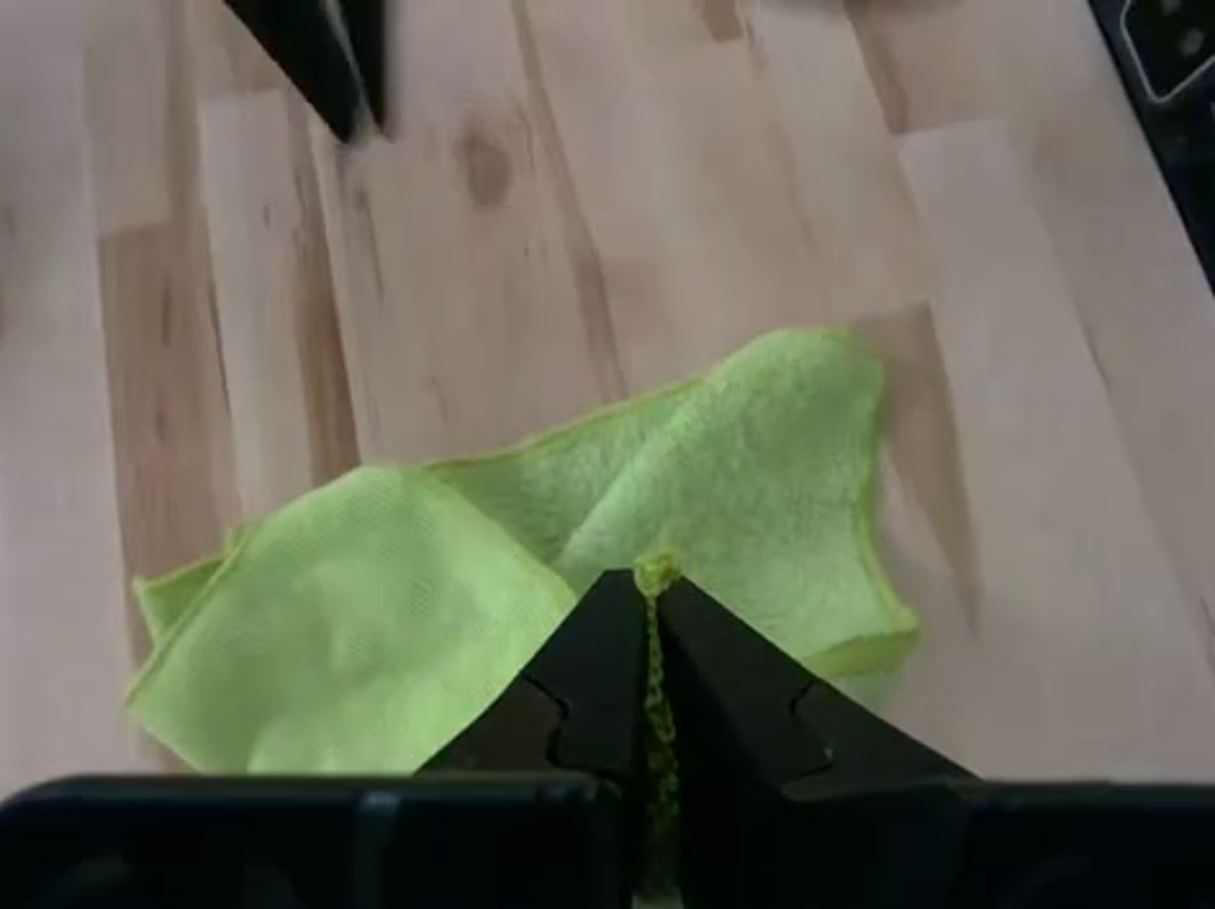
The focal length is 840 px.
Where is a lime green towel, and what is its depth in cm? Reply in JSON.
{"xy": [345, 638], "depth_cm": 27.1}
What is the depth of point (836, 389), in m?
0.292
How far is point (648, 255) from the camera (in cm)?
31.3
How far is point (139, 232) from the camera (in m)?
0.320
